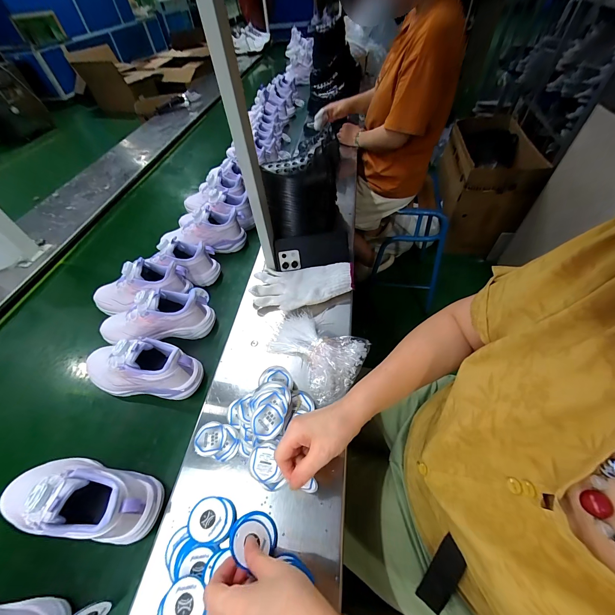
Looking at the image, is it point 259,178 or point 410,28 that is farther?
point 410,28

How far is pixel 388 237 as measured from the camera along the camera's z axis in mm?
1457

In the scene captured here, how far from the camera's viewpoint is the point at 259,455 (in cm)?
38.4

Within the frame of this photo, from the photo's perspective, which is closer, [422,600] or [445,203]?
[422,600]

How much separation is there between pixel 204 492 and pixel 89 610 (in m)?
0.154

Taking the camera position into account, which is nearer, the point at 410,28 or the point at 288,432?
the point at 288,432

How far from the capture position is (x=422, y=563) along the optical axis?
15.23 inches

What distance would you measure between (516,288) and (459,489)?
213mm

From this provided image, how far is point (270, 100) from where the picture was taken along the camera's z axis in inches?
51.61

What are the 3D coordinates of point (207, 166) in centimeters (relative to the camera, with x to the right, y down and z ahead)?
(-41.0, -58.0, 112.4)

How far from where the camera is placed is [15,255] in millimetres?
695

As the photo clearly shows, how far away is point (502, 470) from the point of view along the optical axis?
10.07 inches

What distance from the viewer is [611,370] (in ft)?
0.622

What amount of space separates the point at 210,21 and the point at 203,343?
1.576 ft

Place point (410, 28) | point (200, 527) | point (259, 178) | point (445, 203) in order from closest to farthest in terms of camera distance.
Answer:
point (200, 527), point (259, 178), point (410, 28), point (445, 203)

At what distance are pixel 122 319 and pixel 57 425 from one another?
20.5 centimetres

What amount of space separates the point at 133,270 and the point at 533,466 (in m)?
0.665

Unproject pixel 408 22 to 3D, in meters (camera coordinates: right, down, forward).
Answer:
(0.271, -0.763, 0.730)

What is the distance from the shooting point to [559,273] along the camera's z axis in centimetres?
22.5

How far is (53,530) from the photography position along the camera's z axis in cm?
31.3

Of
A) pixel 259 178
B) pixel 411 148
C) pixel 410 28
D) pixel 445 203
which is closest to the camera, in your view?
pixel 259 178

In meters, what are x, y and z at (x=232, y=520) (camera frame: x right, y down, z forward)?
(-0.096, 0.270, 0.347)

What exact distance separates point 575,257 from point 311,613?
371 mm
